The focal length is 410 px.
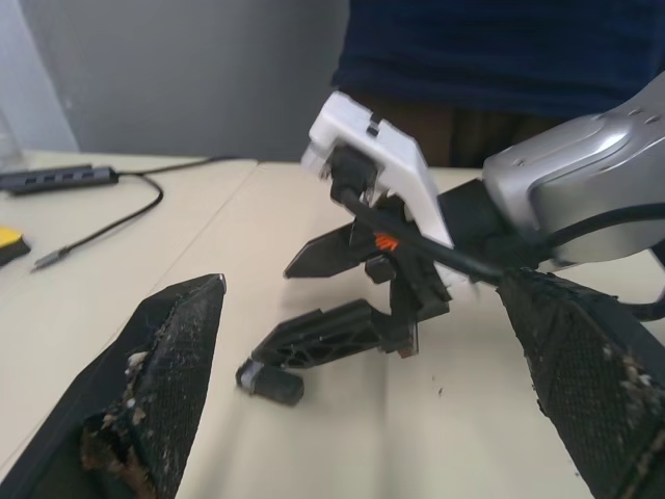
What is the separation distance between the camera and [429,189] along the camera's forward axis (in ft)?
0.60

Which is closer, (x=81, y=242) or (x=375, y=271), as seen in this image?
(x=375, y=271)

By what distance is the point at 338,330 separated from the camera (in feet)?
0.65

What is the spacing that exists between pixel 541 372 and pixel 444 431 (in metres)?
0.16

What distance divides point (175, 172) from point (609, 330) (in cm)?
53.1

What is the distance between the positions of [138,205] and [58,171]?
0.12m

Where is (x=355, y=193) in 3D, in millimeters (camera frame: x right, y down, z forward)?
(9, -24, 168)

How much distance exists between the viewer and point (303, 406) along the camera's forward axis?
238 millimetres

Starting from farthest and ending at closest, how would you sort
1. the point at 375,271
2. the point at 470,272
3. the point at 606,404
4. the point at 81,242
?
the point at 81,242, the point at 375,271, the point at 470,272, the point at 606,404

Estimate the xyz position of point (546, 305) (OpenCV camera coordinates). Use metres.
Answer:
(0.043, 0.011, 0.082)

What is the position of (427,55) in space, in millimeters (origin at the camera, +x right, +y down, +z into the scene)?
(108, -224, 466)

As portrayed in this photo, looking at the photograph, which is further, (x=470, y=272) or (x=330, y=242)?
(x=330, y=242)

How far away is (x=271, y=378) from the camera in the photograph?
235 millimetres

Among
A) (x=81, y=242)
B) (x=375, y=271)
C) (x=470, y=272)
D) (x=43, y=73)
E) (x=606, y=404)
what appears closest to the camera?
(x=606, y=404)

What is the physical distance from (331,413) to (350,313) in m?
0.08

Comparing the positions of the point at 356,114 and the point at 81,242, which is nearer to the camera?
the point at 356,114

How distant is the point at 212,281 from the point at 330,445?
0.16 m

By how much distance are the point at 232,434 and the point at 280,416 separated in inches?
1.08

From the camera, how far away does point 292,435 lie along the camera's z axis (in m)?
0.23

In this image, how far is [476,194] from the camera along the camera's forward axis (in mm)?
191

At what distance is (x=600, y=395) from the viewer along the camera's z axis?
0.07 metres

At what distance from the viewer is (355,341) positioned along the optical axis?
0.20m

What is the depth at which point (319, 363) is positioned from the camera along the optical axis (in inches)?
8.43
